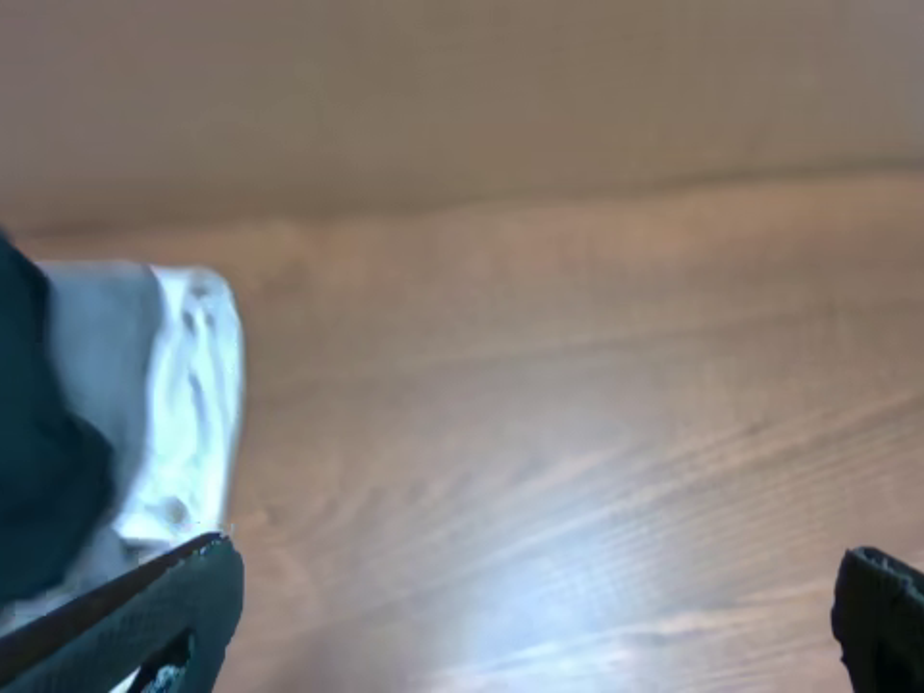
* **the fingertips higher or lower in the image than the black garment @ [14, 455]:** Lower.
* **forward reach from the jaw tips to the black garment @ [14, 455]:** 178 millimetres.
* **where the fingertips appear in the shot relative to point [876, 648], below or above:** Above.
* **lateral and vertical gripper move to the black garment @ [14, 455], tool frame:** 258 millimetres left and 108 millimetres down.
